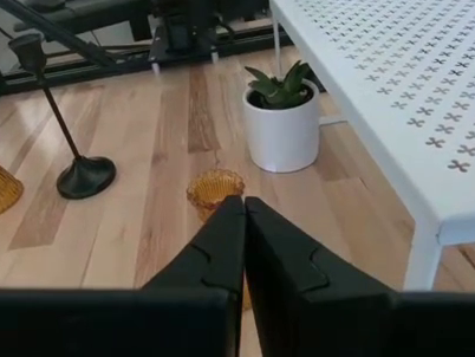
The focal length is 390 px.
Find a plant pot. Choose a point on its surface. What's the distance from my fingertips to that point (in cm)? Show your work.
Where the fingertips would meet: at (244, 212), depth: about 10.9 cm
Plant pot: at (281, 130), depth: about 36.5 cm
Ahead = object depth - fingertip depth = 36.5 - 10.9 = 25.6 cm
Right of the fingertips: about 6.0 cm
Down from the fingertips: about -3.4 cm
Distance = sqrt(ahead^2 + right^2 + down^2) = sqrt(25.6^2 + 6.0^2 + (-3.4)^2) = 26.5 cm
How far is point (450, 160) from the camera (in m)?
0.144
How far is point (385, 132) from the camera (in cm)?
16.4
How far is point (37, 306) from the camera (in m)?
0.035
